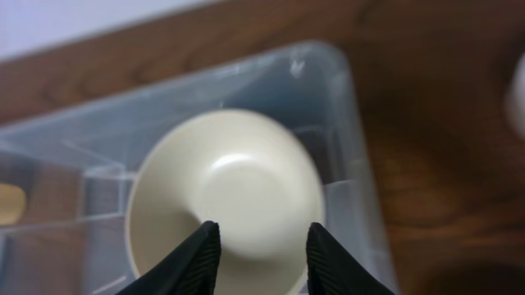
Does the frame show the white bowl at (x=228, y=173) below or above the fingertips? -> above
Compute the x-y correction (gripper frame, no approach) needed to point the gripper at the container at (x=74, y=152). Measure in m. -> left 0.206 metres, down 0.055 metres
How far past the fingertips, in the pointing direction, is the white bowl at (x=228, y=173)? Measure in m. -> approx. 0.156 metres
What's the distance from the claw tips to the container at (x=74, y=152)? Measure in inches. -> approx. 11.2 inches
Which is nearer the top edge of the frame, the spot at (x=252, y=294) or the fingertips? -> the fingertips
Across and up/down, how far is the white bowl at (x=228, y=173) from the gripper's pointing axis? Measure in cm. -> left 3.2 centimetres, down 6.2 centimetres
